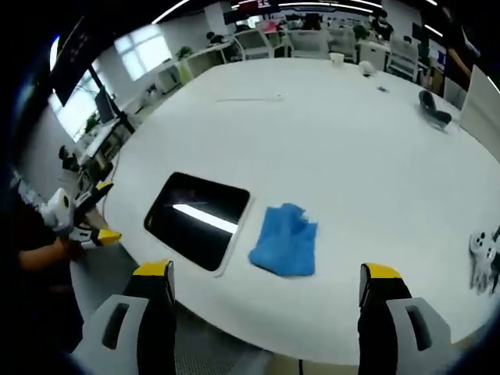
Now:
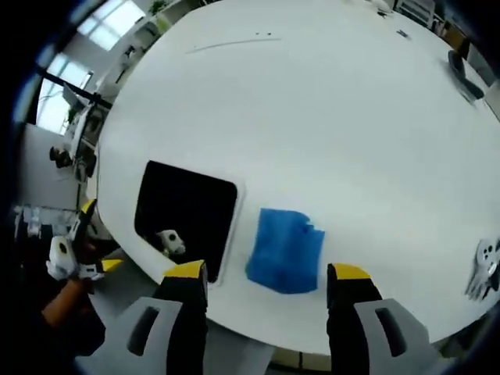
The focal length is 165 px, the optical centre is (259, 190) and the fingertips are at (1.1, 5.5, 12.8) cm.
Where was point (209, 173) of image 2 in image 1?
[227, 183]
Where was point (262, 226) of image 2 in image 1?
[267, 220]
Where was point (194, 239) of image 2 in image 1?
[202, 232]
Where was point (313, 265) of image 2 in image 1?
[309, 251]
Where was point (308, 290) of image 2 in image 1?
[305, 274]
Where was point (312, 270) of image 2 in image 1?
[309, 256]
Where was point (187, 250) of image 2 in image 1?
[193, 240]
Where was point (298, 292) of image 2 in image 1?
[296, 276]
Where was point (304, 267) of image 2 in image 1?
[301, 253]
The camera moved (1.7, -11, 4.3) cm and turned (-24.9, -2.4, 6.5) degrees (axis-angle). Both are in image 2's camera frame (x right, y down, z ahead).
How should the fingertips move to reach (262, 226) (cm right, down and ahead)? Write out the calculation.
In image 1: (267, 220)
Lens distortion: small
Corrected for the turn = (267, 220) rotated by (24.9, 2.4, -6.5) degrees = (273, 146)
Parallax in y = 146 - 226 = -80 px
Pixels from centre = 146 - 190 = -44 px
Depth = (focal length × move down - pixels from centre × move ahead) / parallax = (165 × (-11) - (-44) × 4.3) / (-80) = (-1815 - (-189.2)) / (-80) = -1625.8 / (-80) = 20.3 cm
Right of the camera ≈ 0.4 cm
Down from the camera ≈ 4.6 cm
From the fingertips = (right, down, depth) - fingertips = (0.4, 4.6, 20.3) - (1.1, 5.5, 12.8) = (-0.7, -0.9, 7.5) cm
Between the fingers? no
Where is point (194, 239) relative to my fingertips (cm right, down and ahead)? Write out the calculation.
In image 1: (202, 232)
Lens distortion: small
Corrected for the turn = (202, 232) rotated by (24.9, 2.4, -6.5) degrees = (212, 165)
Parallax in y = 165 - 239 = -74 px
Pixels from centre = 165 - 190 = -25 px
Depth = (focal length × move down - pixels from centre × move ahead) / parallax = (165 × (-11) - (-25) × 4.3) / (-74) = (-1815 - (-107.5)) / (-74) = -1707.5 / (-74) = 23.1 cm
Right of the camera ≈ -9.9 cm
Down from the camera ≈ 7.5 cm
From the fingertips = (right, down, depth) - fingertips = (-9.9, 7.5, 23.1) - (1.1, 5.5, 12.8) = (-11.0, 2.0, 10.3) cm
Between the fingers? no
